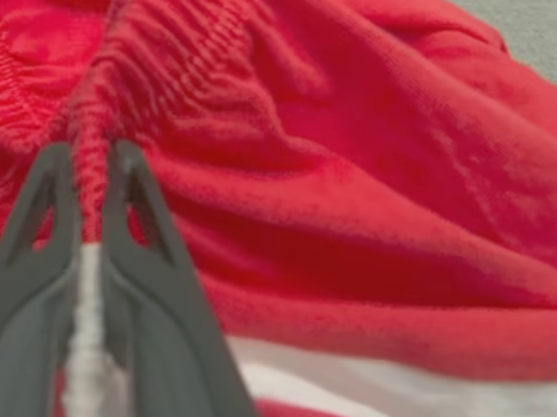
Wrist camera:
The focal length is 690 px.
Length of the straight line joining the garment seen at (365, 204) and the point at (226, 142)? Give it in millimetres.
~30 mm
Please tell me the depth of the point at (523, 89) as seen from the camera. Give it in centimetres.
About 21.2 cm.
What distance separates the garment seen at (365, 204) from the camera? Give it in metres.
Close to 0.152 m.
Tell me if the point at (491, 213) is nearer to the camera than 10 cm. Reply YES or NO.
NO
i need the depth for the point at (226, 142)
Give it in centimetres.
Estimated at 14.5 cm.
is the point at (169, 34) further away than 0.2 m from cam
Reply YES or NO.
NO
